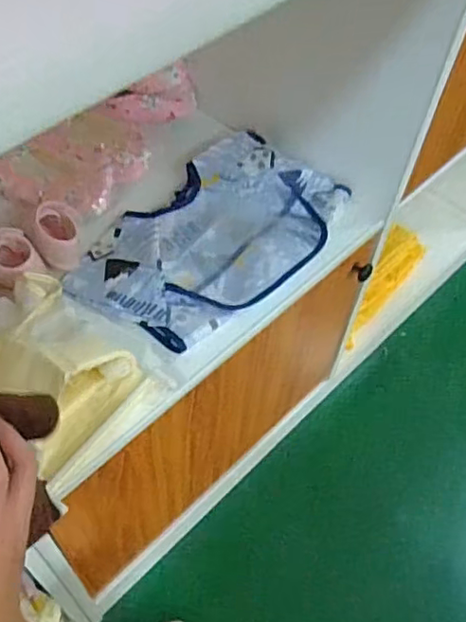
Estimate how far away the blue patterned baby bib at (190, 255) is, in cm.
73.1
